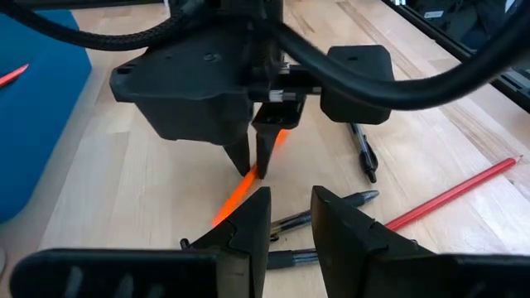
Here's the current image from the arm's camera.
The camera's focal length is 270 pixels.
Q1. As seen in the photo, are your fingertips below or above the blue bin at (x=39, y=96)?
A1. Below.

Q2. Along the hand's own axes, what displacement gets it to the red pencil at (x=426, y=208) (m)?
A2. 0.113m to the right; 0.057m down; 0.083m forward.

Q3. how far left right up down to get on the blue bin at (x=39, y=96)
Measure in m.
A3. 0.211m to the left; 0.021m up.

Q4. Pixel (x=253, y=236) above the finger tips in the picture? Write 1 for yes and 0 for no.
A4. 0.

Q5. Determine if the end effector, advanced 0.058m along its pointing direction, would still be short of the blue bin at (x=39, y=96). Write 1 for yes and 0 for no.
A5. 1

